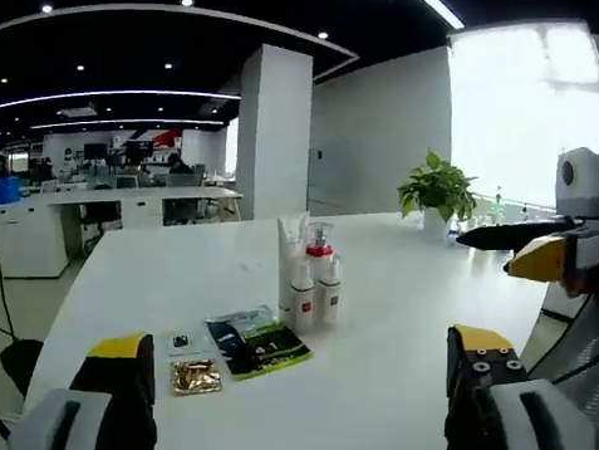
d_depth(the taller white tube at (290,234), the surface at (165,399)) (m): 0.16
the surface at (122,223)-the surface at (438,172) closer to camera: surface at (438,172)
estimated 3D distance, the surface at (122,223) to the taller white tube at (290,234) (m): 2.18
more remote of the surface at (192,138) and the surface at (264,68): surface at (192,138)
